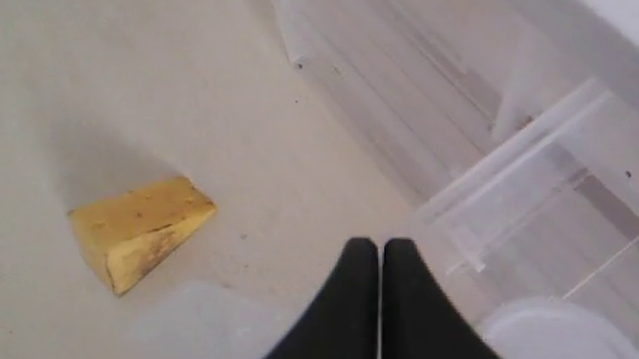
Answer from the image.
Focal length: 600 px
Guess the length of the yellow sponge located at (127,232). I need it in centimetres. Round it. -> 7 centimetres, roughly.
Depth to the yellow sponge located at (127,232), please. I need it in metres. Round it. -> 0.31 metres or so.
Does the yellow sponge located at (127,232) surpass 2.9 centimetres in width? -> yep
